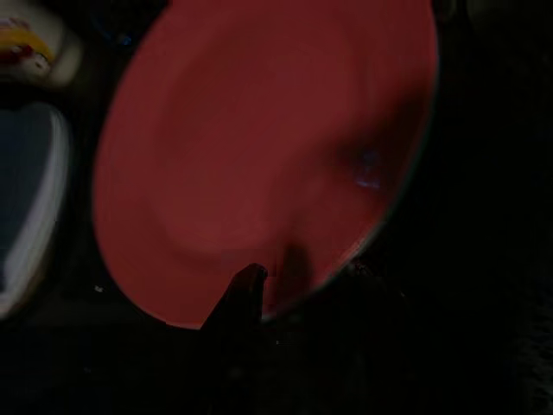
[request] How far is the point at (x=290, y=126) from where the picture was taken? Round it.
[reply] The depth is 7 inches.
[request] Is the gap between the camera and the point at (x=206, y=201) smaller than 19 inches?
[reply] yep
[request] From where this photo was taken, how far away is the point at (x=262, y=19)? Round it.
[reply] It's roughly 8 inches from the lens.
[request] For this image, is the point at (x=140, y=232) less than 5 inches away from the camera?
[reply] nope
